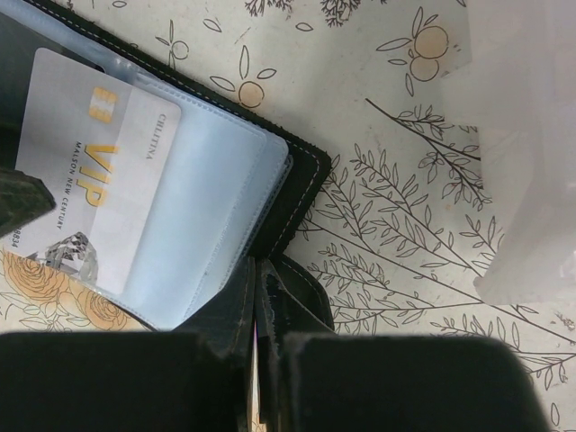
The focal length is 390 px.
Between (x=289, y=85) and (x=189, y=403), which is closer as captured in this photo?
(x=189, y=403)

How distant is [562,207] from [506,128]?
1.22 inches

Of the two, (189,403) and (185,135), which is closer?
(189,403)

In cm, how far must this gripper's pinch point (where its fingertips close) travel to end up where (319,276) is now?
2.4

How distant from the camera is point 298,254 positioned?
151 mm

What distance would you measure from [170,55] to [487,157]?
116 mm

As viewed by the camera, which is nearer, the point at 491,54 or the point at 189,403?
the point at 189,403

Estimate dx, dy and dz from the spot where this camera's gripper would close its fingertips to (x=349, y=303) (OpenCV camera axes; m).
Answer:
(0.036, 0.014, 0.003)

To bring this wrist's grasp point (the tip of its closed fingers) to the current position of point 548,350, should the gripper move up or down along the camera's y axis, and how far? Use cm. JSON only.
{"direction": "down", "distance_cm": 2.7}

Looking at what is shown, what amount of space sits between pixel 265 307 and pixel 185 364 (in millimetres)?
63

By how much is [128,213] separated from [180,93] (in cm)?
5.1

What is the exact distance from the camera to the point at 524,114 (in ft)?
0.410

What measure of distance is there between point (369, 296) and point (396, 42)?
89mm

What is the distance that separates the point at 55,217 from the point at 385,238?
129 millimetres

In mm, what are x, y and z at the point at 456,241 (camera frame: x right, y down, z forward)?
(58, 9, 139)

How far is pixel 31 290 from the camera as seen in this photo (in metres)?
0.182

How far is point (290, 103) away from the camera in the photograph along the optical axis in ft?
0.453

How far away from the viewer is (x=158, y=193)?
144 millimetres

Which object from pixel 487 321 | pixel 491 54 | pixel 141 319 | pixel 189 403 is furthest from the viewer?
pixel 141 319

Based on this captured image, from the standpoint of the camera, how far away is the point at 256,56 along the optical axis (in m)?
0.136

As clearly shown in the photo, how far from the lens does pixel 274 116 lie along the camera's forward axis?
0.140 meters

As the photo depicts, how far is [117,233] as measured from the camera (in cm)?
15.2

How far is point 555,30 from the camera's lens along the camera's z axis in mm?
118

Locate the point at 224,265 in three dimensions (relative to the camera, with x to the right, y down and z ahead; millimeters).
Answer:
(-25, 19, 148)

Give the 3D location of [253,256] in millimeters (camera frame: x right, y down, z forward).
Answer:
(-13, 15, 145)

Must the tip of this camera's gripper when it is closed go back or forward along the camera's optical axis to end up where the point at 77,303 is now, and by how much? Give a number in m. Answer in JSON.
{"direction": "forward", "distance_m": 0.030}

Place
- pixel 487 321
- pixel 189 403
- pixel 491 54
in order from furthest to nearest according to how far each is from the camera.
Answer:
pixel 487 321 > pixel 491 54 > pixel 189 403
